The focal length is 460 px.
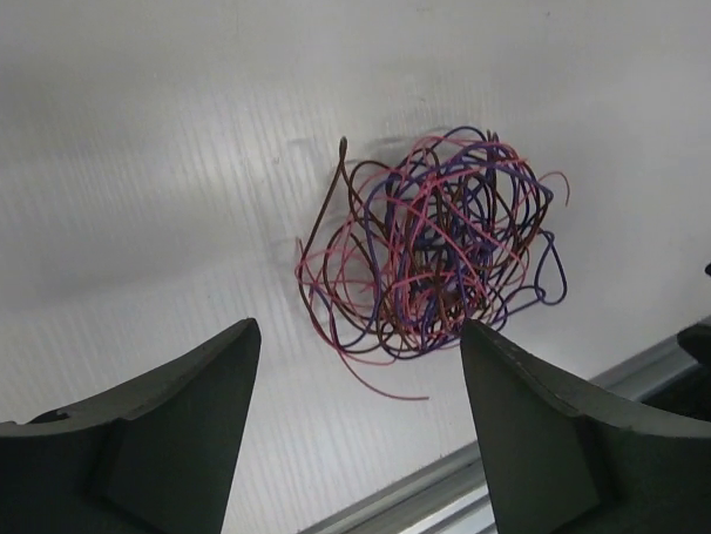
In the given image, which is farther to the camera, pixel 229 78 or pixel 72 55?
pixel 229 78

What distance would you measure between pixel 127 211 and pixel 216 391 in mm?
122

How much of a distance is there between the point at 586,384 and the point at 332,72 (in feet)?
0.604

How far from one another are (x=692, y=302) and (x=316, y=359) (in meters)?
0.339

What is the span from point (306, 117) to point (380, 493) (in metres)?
0.230

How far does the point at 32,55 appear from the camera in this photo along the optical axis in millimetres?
173

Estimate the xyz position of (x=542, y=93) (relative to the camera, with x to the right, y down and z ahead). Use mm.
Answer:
(110, -103, 273)

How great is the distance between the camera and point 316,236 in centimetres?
23.3

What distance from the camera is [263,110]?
211 millimetres

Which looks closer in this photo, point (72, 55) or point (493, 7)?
point (72, 55)

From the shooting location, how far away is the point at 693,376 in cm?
40.6

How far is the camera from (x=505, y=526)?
0.335 feet

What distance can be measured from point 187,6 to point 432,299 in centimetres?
17.0

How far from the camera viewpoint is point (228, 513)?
24.4cm

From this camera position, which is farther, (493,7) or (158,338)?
(493,7)

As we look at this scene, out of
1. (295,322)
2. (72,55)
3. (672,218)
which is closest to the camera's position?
(72,55)

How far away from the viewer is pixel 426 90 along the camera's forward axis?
24.3 centimetres

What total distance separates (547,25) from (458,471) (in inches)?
11.48

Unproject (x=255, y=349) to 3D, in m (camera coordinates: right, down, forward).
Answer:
(-0.033, 0.027, 0.145)

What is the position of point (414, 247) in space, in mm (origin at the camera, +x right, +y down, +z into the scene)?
(28, -9, 229)

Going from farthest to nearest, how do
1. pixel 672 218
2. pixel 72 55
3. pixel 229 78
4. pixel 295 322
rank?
pixel 672 218
pixel 295 322
pixel 229 78
pixel 72 55

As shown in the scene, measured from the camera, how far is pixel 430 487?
1.021ft

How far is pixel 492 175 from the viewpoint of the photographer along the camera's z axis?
0.790 feet
